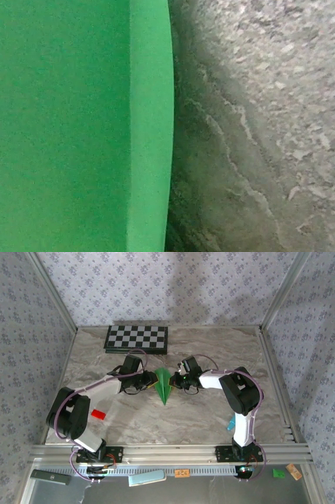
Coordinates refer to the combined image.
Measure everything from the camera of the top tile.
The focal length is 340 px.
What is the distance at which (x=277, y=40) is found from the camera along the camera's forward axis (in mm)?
72

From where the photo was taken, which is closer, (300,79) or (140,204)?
(300,79)

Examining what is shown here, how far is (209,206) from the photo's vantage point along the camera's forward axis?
89 millimetres

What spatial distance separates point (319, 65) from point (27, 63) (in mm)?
67

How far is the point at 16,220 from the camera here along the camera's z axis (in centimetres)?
9.1

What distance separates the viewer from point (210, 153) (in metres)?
0.087

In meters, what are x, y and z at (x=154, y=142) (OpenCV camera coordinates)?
(-0.004, 0.005, 0.093)

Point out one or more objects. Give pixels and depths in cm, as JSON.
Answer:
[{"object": "tabletop", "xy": [296, 107], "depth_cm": 7.1}, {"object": "paper plane", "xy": [27, 126], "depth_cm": 8.8}]

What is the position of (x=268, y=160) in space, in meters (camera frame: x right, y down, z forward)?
(0.023, 0.008, 0.076)

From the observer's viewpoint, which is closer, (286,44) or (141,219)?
(286,44)

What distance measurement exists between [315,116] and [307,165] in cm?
1.0

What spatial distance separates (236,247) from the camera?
0.084 m

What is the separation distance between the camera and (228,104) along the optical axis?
0.269ft

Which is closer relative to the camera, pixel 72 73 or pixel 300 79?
pixel 300 79

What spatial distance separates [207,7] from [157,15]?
1.3cm

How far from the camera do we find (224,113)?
0.271ft

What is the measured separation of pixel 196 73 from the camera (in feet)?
0.286

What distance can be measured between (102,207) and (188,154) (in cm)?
3.1
